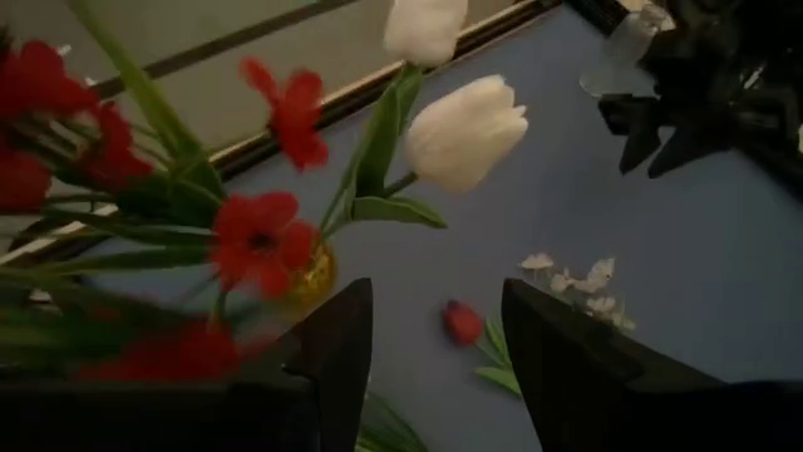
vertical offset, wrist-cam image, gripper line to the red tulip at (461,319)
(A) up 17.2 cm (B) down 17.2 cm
(B) down 17.2 cm

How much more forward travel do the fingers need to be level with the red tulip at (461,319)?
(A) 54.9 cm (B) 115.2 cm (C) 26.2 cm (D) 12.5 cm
(C) 26.2 cm

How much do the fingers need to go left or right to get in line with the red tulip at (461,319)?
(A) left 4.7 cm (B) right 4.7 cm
(B) right 4.7 cm

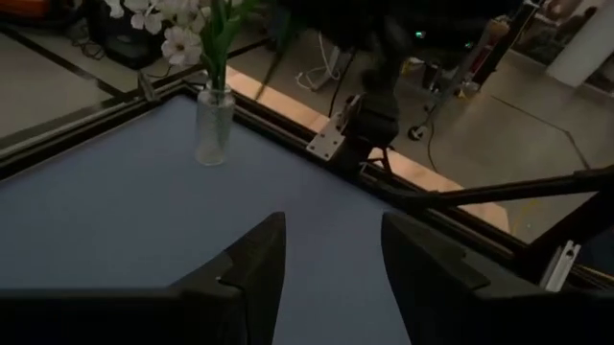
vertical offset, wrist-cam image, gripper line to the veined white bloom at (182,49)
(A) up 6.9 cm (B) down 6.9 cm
(A) up 6.9 cm

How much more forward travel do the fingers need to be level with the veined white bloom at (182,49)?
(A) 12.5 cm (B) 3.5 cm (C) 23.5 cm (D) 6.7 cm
(C) 23.5 cm

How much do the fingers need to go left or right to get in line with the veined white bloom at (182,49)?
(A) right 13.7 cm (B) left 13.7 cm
(B) left 13.7 cm

